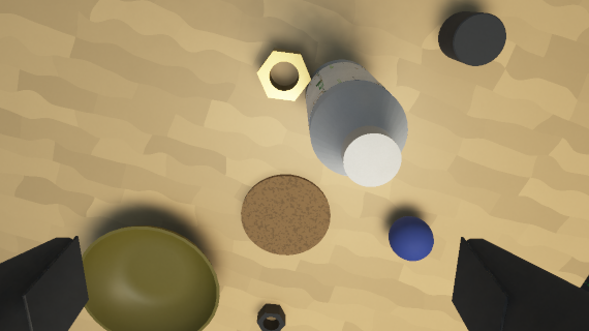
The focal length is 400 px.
Question: Along the tool's up/down axis, how far is the cylinder from the gripper's pointing line? Reply in plain English.
Answer: About 37 millimetres up.

Question: Along the tool's up/down axis, how far is the bowl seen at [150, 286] from the gripper's pointing line? Reply in plain English.
Answer: About 215 millimetres down.

Question: Along the tool's up/down axis, how far is the nut seen at [271, 324] from the gripper's pointing line? Reply in plain English.
Answer: About 260 millimetres down.

